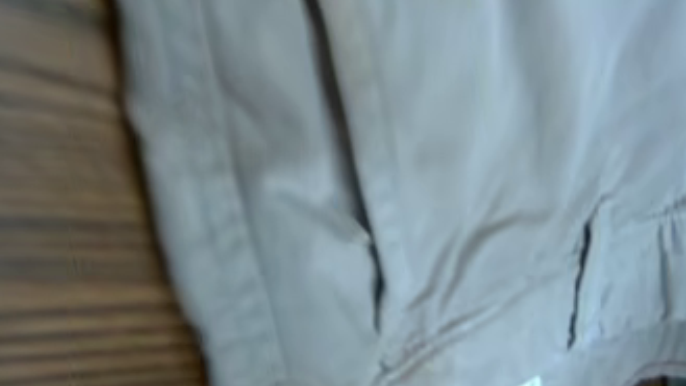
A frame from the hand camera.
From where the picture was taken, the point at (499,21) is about 0.18 m away.
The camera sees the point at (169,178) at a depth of 0.12 m.
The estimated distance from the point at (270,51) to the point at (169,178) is 0.03 m.
